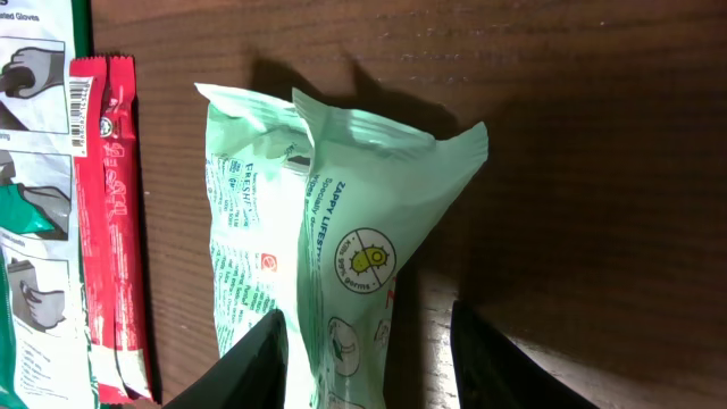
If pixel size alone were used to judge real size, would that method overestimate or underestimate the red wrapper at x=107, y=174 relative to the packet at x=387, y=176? underestimate
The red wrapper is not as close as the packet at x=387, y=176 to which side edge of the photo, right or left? right
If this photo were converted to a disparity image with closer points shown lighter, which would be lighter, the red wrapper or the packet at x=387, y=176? the packet
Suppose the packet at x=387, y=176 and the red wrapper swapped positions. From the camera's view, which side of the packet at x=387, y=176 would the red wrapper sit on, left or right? right
